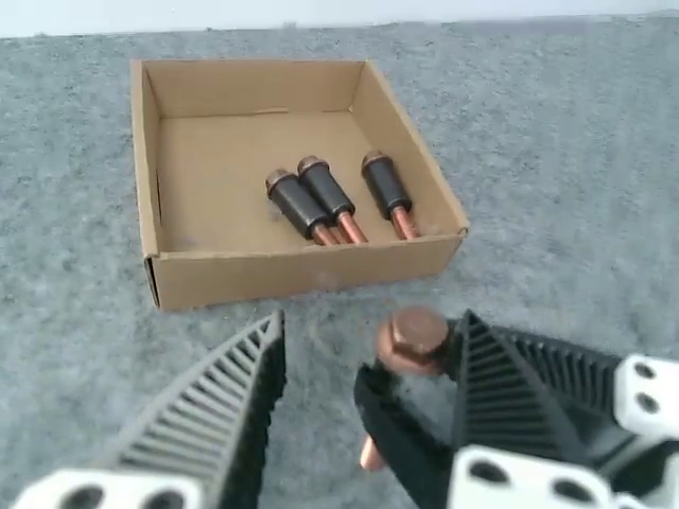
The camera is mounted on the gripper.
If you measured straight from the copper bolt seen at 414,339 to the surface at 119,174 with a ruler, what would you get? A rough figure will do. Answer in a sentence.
They're about 21 cm apart.

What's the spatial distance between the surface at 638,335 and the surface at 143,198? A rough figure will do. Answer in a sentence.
It comes to 25 cm.

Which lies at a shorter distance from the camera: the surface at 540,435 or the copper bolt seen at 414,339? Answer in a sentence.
The closer one is the surface at 540,435.

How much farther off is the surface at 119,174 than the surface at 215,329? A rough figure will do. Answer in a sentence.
My estimate is 5 cm.

